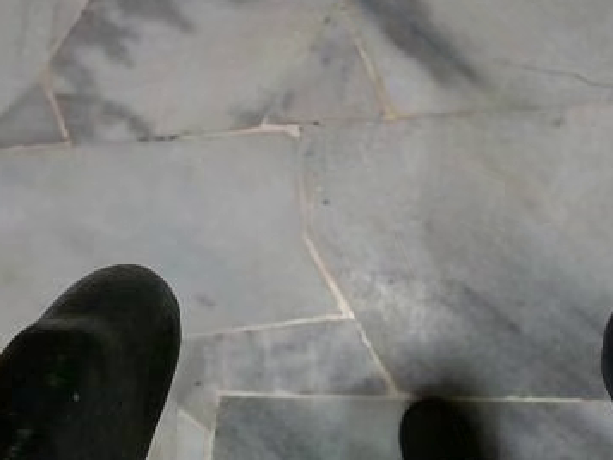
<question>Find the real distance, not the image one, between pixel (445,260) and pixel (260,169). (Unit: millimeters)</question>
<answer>202</answer>
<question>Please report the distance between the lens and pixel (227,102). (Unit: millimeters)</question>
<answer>709</answer>
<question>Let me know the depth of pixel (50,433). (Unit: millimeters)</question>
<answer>63</answer>
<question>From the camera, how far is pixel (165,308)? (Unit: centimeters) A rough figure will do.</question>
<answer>10</answer>
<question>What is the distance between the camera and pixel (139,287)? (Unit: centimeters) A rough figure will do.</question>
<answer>10</answer>
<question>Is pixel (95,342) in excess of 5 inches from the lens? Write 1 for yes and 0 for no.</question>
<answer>0</answer>
